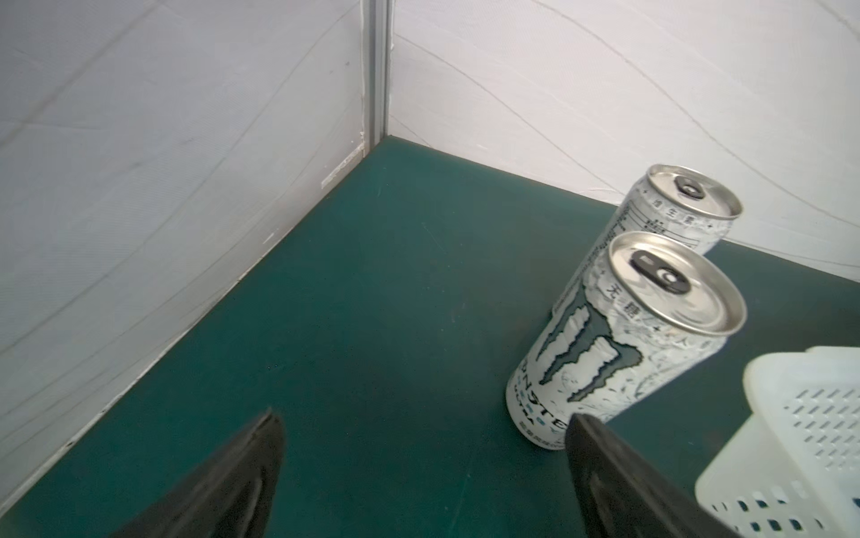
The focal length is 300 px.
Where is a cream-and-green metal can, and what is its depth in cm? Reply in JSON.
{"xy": [655, 309], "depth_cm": 11.4}
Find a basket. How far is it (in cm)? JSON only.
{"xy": [777, 484], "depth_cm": 13.3}
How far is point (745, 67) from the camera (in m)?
0.314
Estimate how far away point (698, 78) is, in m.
0.331
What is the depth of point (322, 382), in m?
0.222
